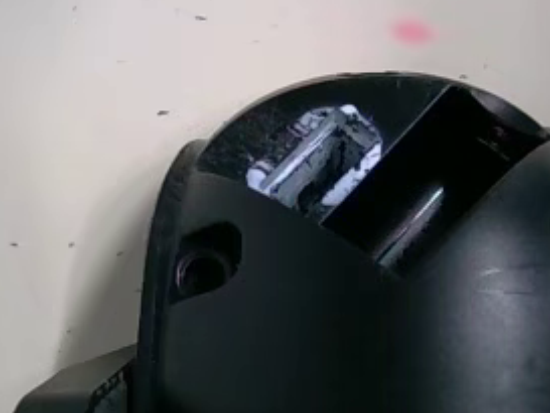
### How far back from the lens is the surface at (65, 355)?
around 0.110m

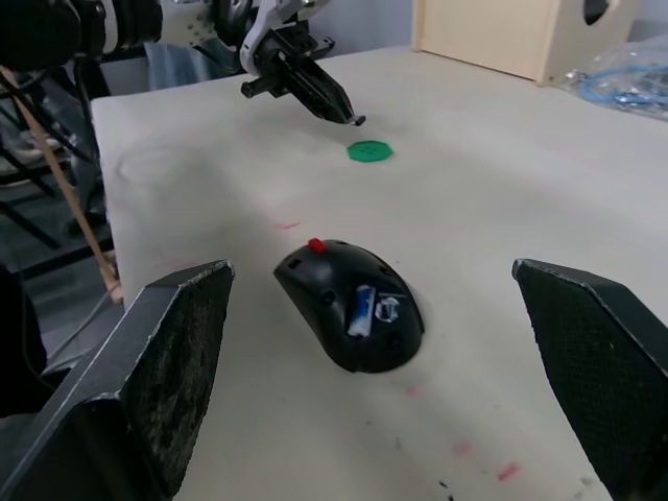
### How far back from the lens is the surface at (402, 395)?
around 0.207m

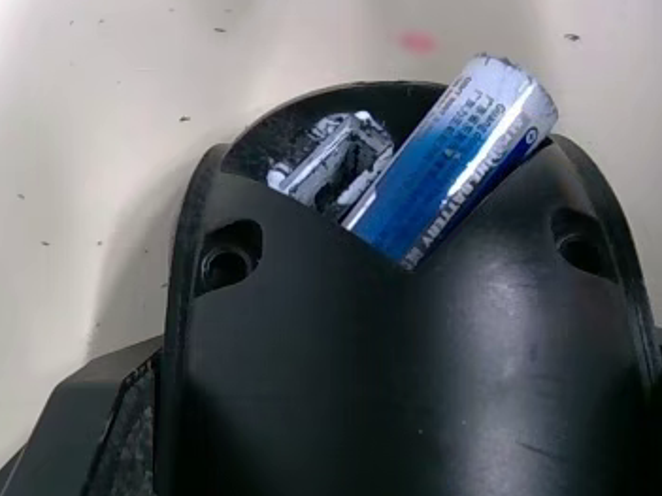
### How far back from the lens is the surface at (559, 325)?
around 0.083m

